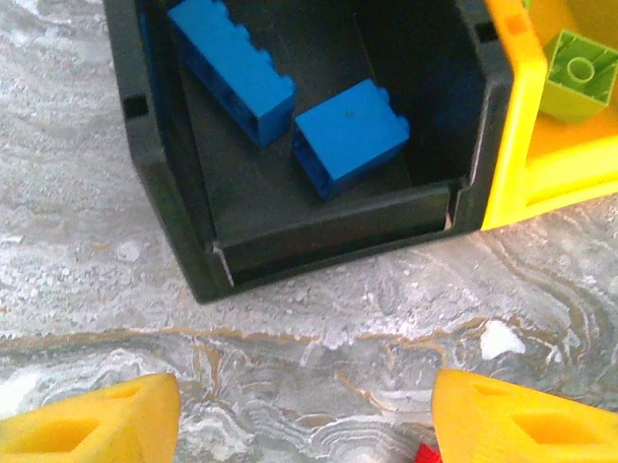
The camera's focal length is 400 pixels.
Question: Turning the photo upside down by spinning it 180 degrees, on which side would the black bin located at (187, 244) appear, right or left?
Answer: Right.

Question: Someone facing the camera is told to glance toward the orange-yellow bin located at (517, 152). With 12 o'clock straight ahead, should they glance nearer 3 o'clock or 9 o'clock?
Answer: 9 o'clock.

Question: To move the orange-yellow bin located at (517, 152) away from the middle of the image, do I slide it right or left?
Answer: Right.

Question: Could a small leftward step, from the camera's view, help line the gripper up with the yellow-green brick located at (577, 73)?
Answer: No.

